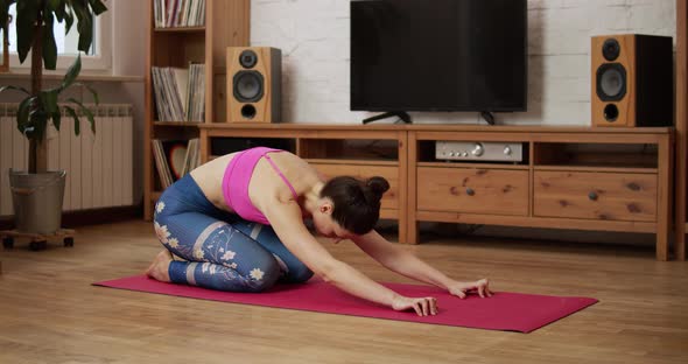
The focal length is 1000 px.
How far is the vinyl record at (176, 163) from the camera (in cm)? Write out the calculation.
Edge pixels: (180, 143), (175, 179)
True size ≈ 20.3 cm
Size in pixels = √((180 − 175)² + (179 − 143)²) = 36 px
Distance = focal length × true size / size in pixels = 1000 × 20.3 / 36 = 563.9 cm
